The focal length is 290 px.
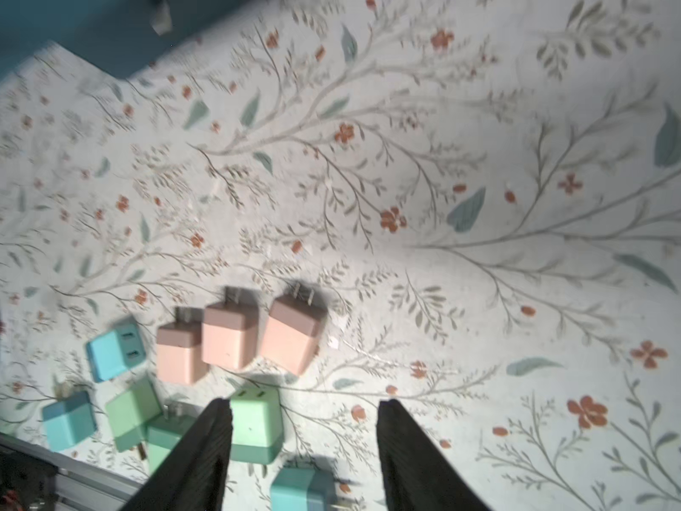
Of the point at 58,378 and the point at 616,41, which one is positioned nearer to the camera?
the point at 616,41

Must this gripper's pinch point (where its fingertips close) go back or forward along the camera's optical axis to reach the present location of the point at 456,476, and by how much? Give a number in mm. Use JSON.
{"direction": "back", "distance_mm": 25}

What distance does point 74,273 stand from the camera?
12.05 inches

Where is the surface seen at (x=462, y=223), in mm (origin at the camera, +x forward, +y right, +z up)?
(217, 86, 21)

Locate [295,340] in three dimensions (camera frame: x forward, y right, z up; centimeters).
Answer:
(22.0, -3.6, -6.1)

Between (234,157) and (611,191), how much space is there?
281 mm

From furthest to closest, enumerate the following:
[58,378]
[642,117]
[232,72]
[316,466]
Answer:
[58,378] > [232,72] > [316,466] > [642,117]

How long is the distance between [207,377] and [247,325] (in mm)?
81

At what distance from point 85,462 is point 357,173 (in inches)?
16.42

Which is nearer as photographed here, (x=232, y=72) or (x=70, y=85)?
(x=232, y=72)

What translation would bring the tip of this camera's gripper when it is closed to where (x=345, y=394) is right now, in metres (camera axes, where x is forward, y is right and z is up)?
(0.141, 0.013, -0.056)

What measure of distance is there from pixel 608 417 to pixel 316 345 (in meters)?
0.191

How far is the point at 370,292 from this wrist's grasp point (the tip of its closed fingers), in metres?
0.142

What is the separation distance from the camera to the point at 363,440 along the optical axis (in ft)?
0.761

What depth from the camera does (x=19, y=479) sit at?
30.7cm

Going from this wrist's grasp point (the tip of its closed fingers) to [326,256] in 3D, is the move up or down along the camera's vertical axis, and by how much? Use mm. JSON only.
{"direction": "up", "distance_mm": 49}

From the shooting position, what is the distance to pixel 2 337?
0.335m

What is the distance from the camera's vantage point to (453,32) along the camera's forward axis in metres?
0.220

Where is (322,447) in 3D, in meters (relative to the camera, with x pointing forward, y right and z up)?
(0.239, -0.016, -0.149)

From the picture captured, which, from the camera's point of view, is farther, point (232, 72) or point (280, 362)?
point (232, 72)

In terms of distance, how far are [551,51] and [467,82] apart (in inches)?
2.03

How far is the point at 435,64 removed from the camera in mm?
222

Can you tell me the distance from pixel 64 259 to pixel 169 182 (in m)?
0.176

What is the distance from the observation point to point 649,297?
0.640ft

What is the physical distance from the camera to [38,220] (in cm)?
32.1

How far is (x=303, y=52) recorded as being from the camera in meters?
0.245

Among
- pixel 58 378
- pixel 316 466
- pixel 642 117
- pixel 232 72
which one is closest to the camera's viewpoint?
pixel 642 117
